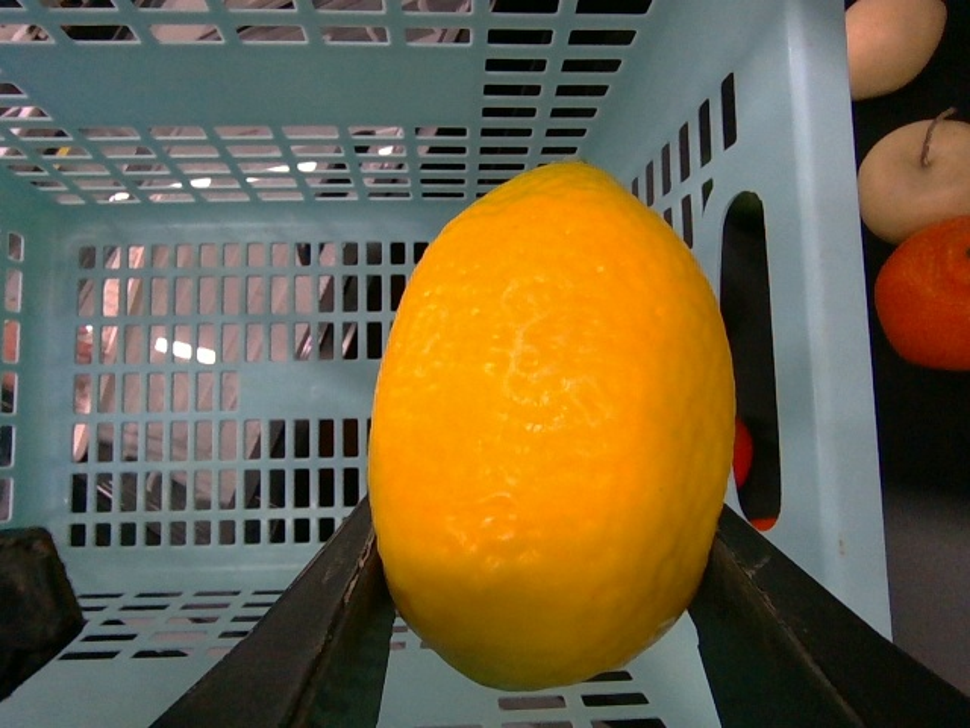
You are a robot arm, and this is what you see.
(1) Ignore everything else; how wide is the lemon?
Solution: 47 millimetres
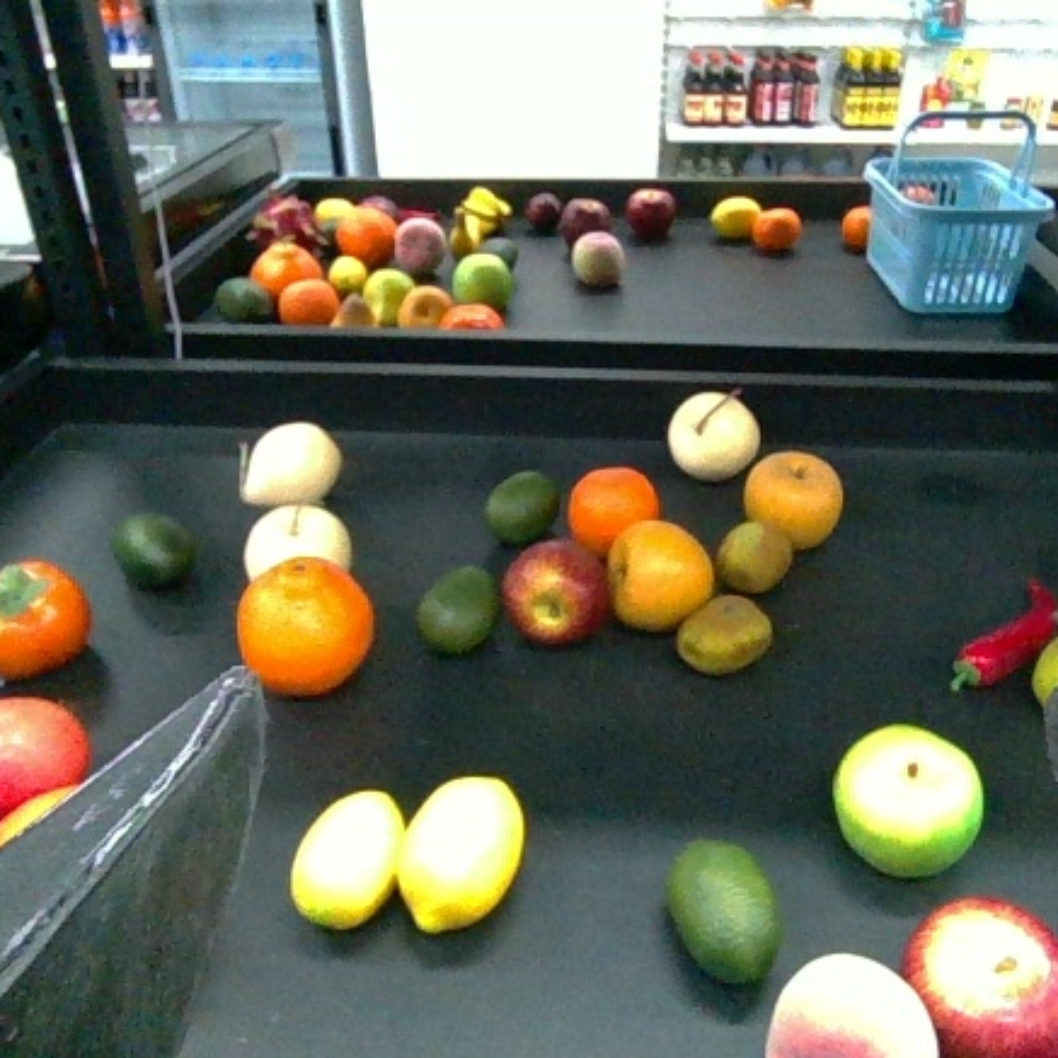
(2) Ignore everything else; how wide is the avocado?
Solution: 56 millimetres
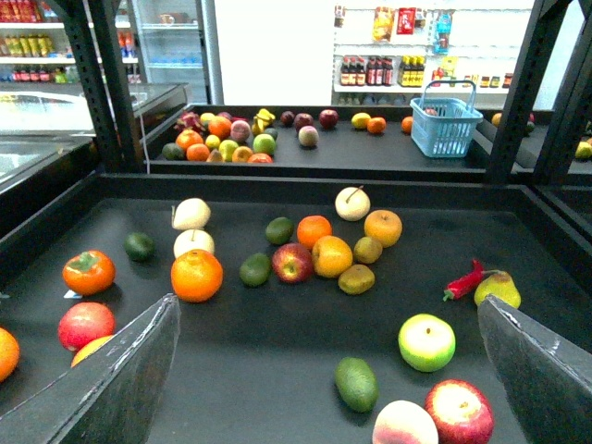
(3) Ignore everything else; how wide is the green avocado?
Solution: 52 millimetres
